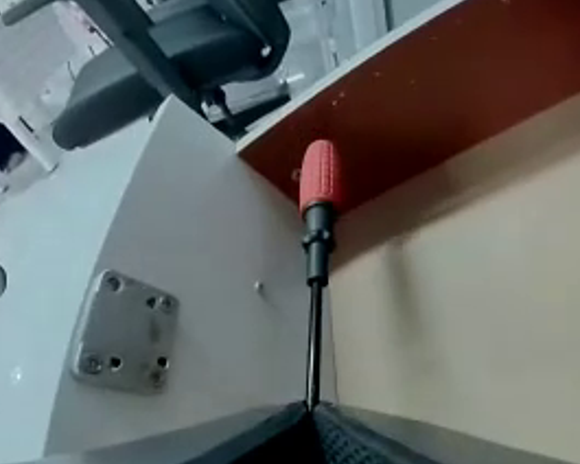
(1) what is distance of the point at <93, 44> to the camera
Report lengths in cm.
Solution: The depth is 183.9 centimetres.
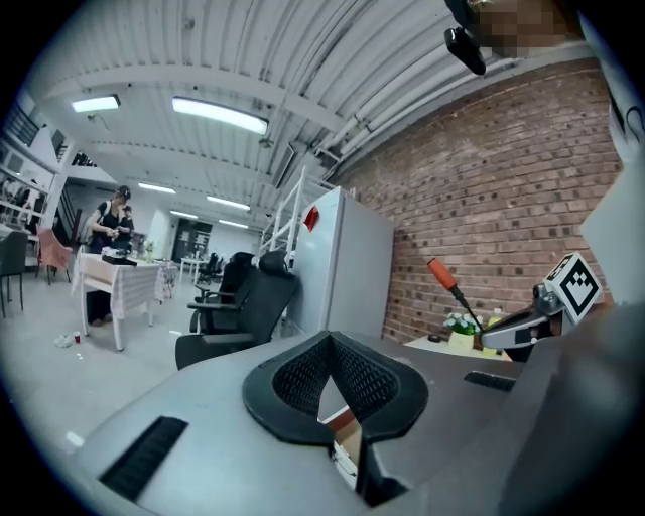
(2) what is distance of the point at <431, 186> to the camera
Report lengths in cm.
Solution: The depth is 89.2 centimetres.
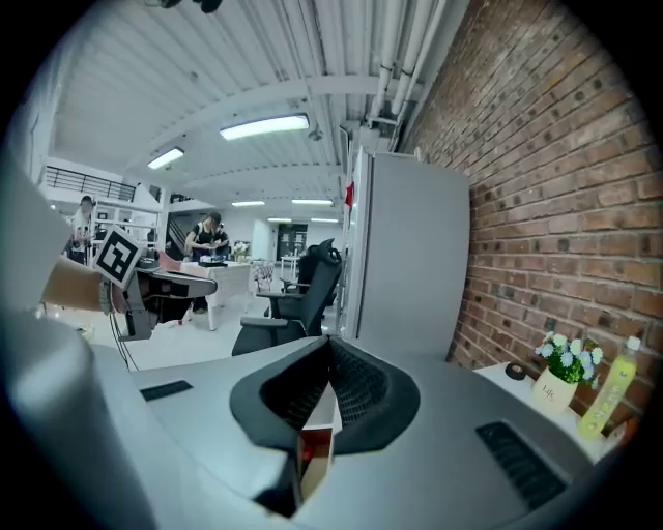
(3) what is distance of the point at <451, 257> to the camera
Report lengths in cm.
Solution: The depth is 58.9 centimetres.
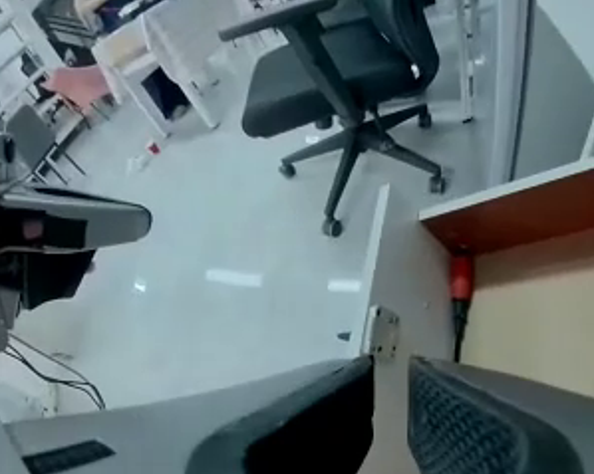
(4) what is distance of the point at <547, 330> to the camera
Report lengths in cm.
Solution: The depth is 22.0 centimetres.
